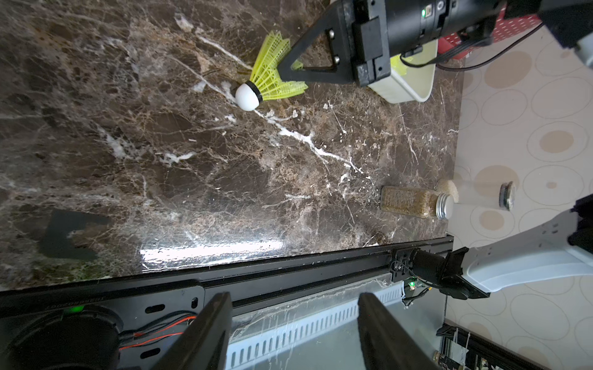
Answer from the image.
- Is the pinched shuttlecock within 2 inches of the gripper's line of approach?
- no
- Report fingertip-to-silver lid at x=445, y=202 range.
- 14.3 inches
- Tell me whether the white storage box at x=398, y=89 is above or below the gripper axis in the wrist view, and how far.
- up: 2.6 inches
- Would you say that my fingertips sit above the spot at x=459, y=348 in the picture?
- yes
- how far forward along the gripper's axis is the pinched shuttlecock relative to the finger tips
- 7.5 inches
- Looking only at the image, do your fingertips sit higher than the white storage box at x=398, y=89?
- no
